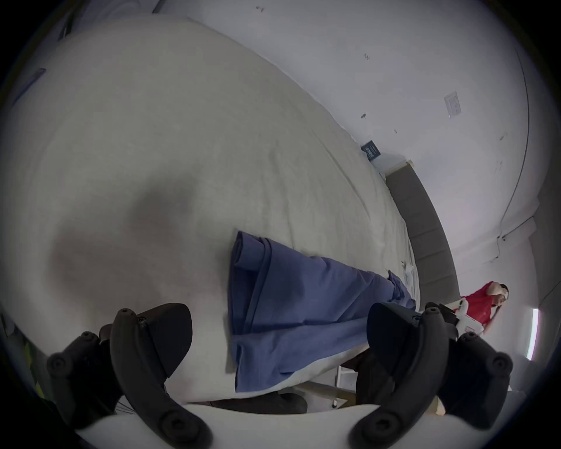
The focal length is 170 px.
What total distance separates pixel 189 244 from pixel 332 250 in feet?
0.618

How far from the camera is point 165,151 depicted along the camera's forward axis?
112 millimetres

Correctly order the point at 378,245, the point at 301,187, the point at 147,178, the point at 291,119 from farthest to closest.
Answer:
the point at 378,245, the point at 291,119, the point at 301,187, the point at 147,178

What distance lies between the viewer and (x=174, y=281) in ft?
0.318

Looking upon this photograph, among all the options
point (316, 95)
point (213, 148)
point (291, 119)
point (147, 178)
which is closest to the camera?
point (147, 178)

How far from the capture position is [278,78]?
0.342 meters

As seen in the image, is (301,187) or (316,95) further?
(316,95)

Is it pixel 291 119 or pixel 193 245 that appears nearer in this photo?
pixel 193 245

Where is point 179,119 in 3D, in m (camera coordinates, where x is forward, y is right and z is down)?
(0.127, -0.104, -0.109)

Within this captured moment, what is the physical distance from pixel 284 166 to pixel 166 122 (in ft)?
0.501

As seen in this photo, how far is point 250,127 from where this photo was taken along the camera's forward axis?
0.193m

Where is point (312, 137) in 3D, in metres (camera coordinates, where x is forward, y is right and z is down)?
(0.314, 0.066, -0.183)

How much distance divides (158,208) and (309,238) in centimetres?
16.4

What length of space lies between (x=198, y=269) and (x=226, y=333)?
55 millimetres

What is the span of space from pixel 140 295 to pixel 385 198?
883mm

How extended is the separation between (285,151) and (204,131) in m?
0.119

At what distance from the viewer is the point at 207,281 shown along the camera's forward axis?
112 millimetres

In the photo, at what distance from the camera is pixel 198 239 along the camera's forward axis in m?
0.117

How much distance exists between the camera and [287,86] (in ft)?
1.194

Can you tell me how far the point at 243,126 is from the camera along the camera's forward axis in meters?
0.185

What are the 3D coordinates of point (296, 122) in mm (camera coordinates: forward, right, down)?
(292, 31, -208)

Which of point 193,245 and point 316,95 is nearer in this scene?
point 193,245

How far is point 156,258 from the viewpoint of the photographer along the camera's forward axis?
3.65 inches
